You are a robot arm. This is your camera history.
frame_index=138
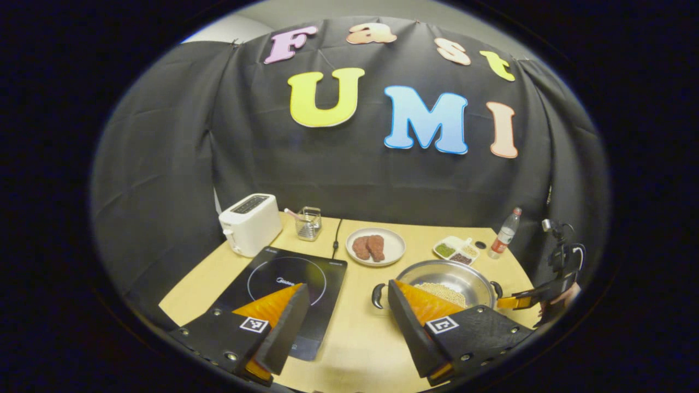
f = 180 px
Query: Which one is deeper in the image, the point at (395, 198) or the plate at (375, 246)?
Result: point at (395, 198)
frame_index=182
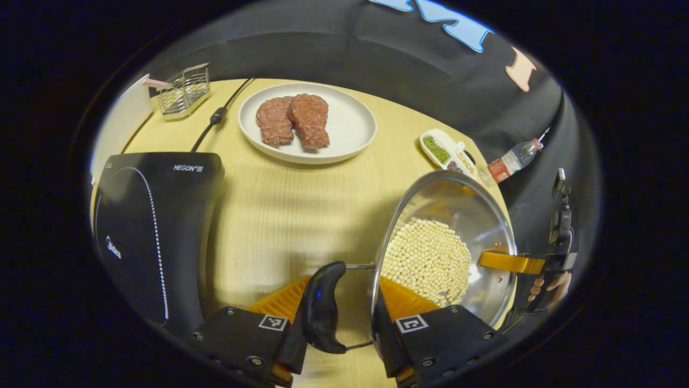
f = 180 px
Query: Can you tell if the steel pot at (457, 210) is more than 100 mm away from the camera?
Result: yep
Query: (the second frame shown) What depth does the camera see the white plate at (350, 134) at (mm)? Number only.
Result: 255
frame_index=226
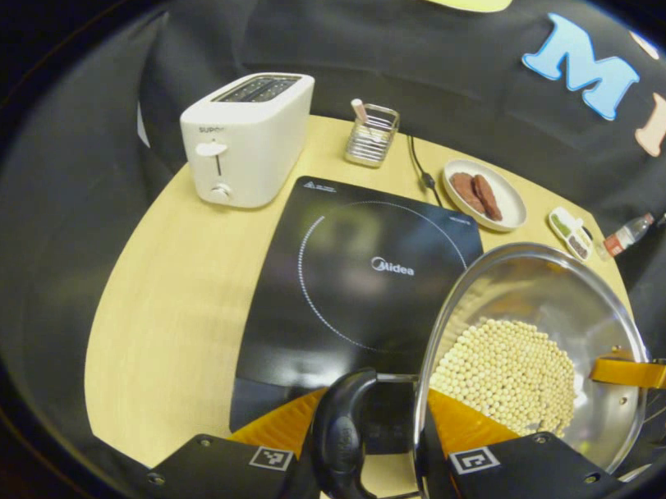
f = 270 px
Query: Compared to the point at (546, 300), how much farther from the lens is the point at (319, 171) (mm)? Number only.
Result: 270
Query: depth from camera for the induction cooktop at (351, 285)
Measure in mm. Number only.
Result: 279
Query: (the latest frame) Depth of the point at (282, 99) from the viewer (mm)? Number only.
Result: 287
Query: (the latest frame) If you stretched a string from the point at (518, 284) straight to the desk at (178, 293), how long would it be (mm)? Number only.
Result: 389
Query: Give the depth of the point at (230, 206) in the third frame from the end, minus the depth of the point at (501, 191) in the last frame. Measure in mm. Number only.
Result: 444
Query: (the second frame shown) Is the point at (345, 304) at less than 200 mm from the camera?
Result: yep
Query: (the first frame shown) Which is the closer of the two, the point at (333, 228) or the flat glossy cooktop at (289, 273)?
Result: flat glossy cooktop at (289, 273)
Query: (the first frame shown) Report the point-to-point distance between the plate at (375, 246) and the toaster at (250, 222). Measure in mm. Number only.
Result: 433
